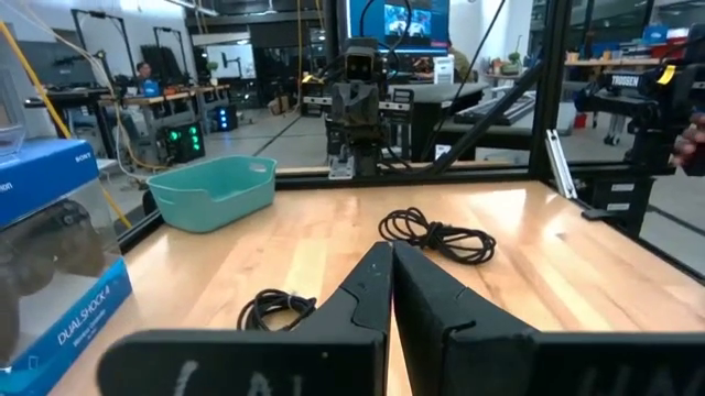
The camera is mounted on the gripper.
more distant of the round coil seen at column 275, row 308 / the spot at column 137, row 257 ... the spot at column 137, row 257
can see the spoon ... nope
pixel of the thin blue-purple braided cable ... not in this picture
